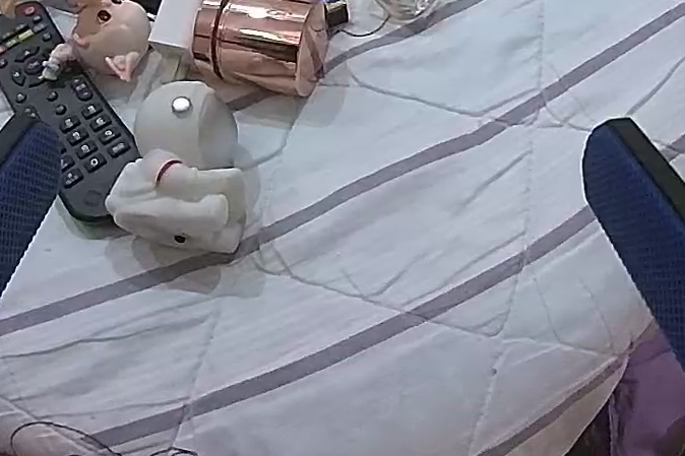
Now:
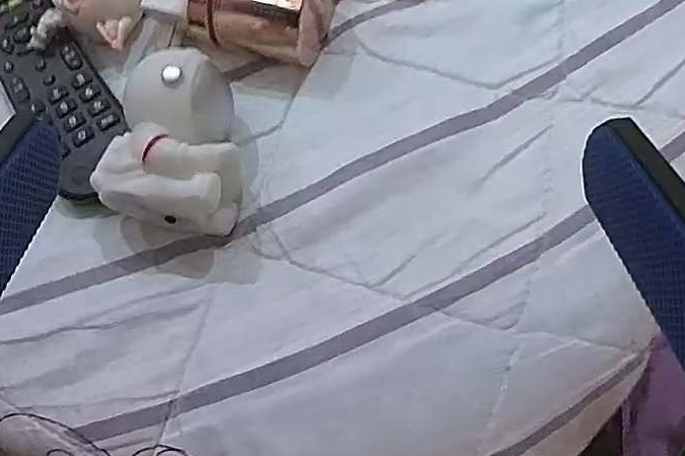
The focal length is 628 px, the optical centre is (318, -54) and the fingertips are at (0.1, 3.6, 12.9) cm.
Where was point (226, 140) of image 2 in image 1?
[231, 165]
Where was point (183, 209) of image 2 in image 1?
[192, 229]
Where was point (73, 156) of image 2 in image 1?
[86, 181]
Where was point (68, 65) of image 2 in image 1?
[79, 96]
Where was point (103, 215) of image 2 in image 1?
[114, 236]
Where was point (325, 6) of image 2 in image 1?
[321, 41]
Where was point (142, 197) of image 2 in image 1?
[154, 218]
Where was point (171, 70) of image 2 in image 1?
[181, 101]
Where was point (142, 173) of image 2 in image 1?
[155, 195]
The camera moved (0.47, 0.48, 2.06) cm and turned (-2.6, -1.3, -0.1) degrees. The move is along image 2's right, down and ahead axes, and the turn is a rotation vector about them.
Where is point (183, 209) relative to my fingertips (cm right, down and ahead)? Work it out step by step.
Same point in image 1: (192, 229)
Lens distortion: large, but it mostly cancels out here
Without the rotation = (192, 229) rotated by (2.6, 1.3, 0.1) degrees = (209, 194)
Shift in x = 209 - 183 = 26 px
Pixels from centre = 209 - 318 = -109 px
Depth = (focal length × move right - pixels from centre × move ahead) / shift = (628 × 0.47 - (-109) × 2.06) / 26 = (295.16 - (-224.54)) / 26 = 519.7 / 26 = 20.0 cm
Right of the camera ≈ -4.7 cm
Down from the camera ≈ 9.1 cm
From the fingertips = (right, down, depth) - fingertips = (-4.7, 9.1, 20.0) - (0.1, 3.6, 12.9) = (-4.8, 5.5, 7.1) cm
If I closed now, would that point be between the fingertips? no
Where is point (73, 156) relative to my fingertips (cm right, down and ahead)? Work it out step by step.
Same point in image 1: (86, 181)
Lens distortion: large, but it mostly cancels out here
Without the rotation = (86, 181) rotated by (2.6, 1.3, 0.1) degrees = (105, 147)
Shift in x = 105 - 73 = 32 px
Pixels from centre = 105 - 318 = -213 px
Depth = (focal length × move right - pixels from centre × move ahead) / shift = (628 × 0.47 - (-213) × 2.06) / 32 = (295.16 - (-438.78)) / 32 = 733.94 / 32 = 22.9 cm
Right of the camera ≈ -9.8 cm
Down from the camera ≈ 8.5 cm
From the fingertips = (right, down, depth) - fingertips = (-9.8, 8.5, 22.9) - (0.1, 3.6, 12.9) = (-9.9, 4.9, 10.0) cm
If I closed now, would that point be between the fingertips? no
